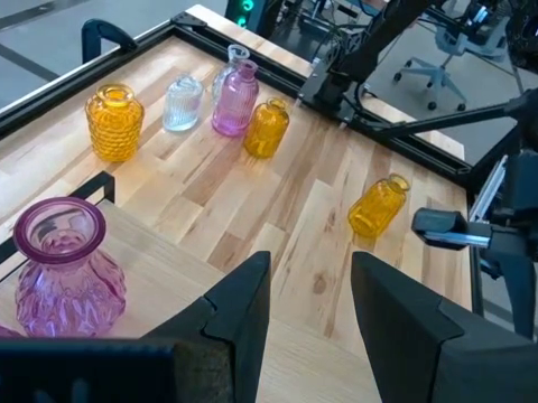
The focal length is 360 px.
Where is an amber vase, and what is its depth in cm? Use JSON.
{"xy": [116, 110], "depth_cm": 46.4}
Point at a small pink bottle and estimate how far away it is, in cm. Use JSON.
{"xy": [240, 90], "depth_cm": 58.6}
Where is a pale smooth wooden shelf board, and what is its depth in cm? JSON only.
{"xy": [312, 371], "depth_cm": 28.2}
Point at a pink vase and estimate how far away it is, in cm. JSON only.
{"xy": [71, 289], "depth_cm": 18.7}
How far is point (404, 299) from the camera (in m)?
0.074
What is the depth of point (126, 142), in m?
0.502
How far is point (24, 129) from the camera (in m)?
0.503
